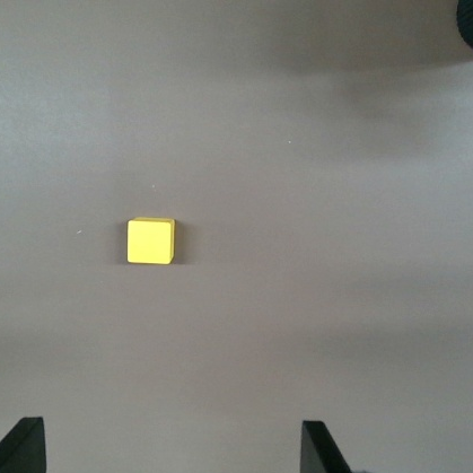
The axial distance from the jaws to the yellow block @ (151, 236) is 0.36 meters.
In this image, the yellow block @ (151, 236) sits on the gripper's left.
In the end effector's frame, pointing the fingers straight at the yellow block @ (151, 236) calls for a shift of 0.05 meters left and 0.06 meters up.
